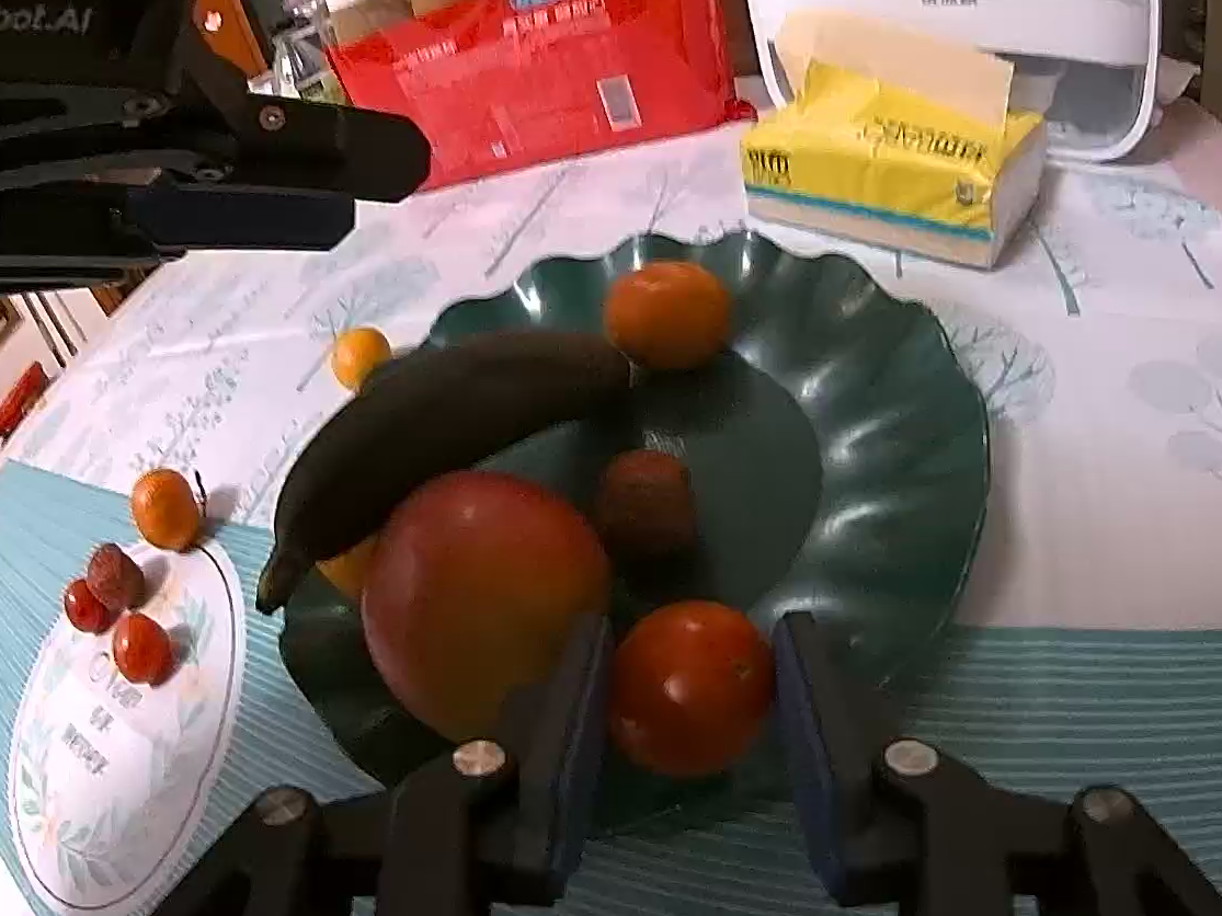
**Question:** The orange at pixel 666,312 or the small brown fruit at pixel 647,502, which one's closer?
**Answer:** That's the small brown fruit.

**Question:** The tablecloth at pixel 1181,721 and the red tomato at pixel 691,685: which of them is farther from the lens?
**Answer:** The tablecloth, it's more distant.

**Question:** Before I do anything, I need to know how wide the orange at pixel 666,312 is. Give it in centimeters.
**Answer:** 4.7 centimeters wide.

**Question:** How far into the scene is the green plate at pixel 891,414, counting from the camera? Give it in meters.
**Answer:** Estimated at 0.208 meters.

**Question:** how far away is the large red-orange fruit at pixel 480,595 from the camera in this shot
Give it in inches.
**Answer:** Its depth is about 5.2 inches.

